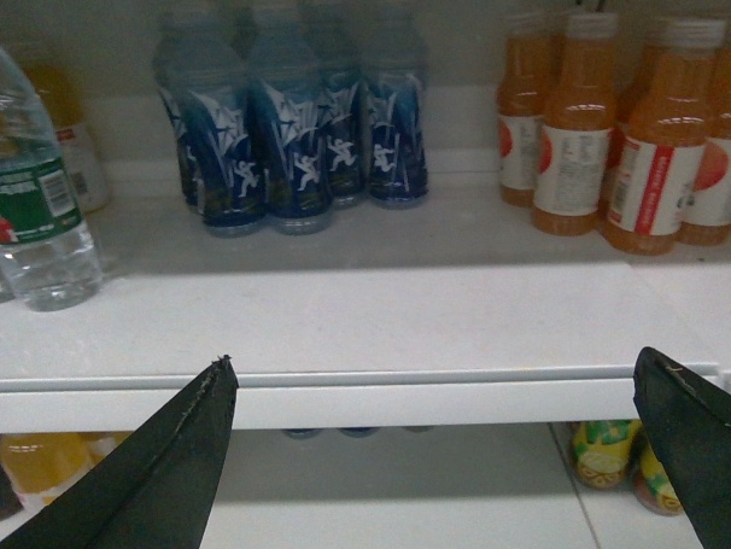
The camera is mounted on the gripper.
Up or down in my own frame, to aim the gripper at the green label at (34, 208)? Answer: You'd move down.
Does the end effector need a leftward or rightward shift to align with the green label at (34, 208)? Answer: The answer is left.
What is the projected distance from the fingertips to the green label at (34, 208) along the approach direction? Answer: 24.9 cm.
